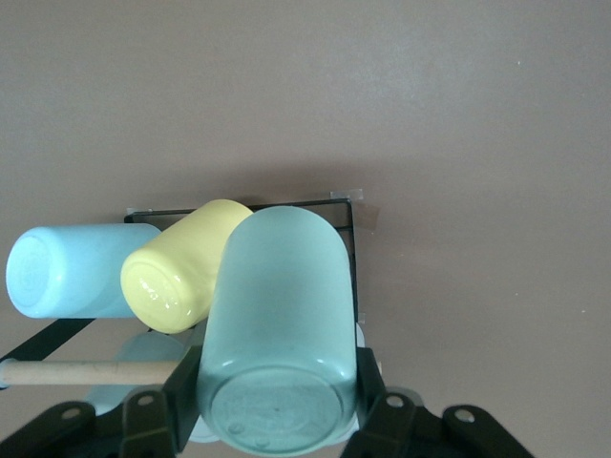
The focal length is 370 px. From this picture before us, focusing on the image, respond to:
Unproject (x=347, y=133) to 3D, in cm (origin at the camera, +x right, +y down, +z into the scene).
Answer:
(3.6, -8.9, 33.6)

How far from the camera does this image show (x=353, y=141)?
33.7cm

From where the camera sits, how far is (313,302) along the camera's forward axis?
0.444 feet

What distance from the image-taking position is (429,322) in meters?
0.384

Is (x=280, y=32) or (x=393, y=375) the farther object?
(x=393, y=375)

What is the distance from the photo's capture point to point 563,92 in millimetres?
310

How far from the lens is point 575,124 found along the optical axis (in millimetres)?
316

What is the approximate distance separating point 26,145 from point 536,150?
0.487 m

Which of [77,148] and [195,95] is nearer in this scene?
[195,95]

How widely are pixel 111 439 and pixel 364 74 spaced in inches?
12.18

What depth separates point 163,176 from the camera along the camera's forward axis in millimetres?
363

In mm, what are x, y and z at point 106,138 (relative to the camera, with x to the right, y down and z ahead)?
(-196, -89, 357)

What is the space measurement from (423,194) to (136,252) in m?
0.252

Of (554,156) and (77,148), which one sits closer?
(554,156)

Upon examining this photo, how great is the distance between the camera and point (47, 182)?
37.6 cm

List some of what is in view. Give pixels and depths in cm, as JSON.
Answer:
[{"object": "sage-green cup", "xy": [281, 324], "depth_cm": 12.5}]

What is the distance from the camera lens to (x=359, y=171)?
34.5cm

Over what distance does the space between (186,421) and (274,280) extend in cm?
5.7
